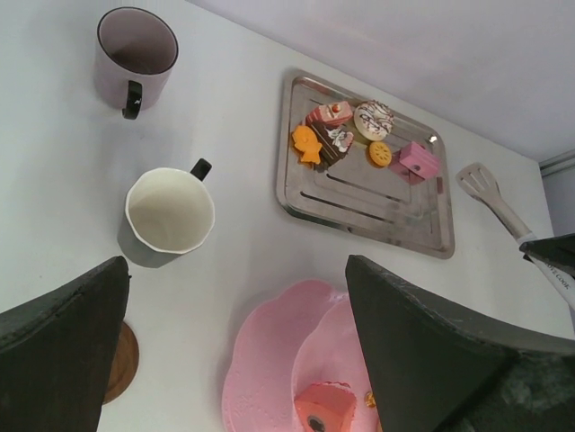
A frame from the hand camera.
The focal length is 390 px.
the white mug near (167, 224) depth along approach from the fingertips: 19.8 cm.
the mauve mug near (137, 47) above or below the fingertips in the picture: Above.
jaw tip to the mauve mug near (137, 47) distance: 42.3 cm.
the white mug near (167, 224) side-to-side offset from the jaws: Left 8.4 cm.
